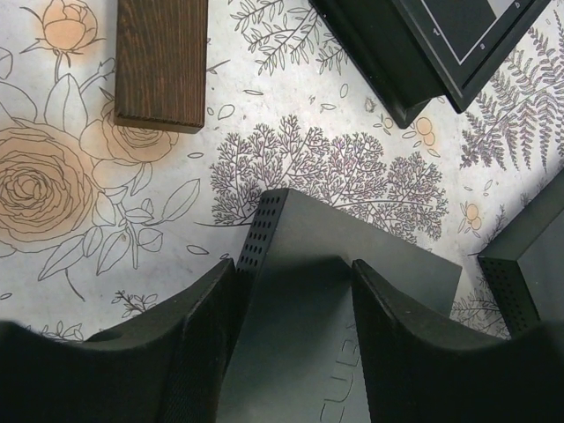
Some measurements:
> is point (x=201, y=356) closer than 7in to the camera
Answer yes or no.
yes
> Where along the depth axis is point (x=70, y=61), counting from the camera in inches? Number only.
5.2
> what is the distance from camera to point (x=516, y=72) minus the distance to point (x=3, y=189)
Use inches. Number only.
4.2
